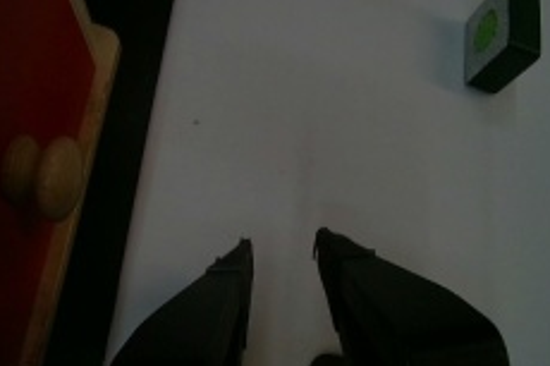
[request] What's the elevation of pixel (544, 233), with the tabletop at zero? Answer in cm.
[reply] It's 0.0 centimeters up.
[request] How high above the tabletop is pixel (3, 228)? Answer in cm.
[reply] It's 4.4 centimeters up.
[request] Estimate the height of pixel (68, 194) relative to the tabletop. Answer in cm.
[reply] Its height is 5.2 centimeters.
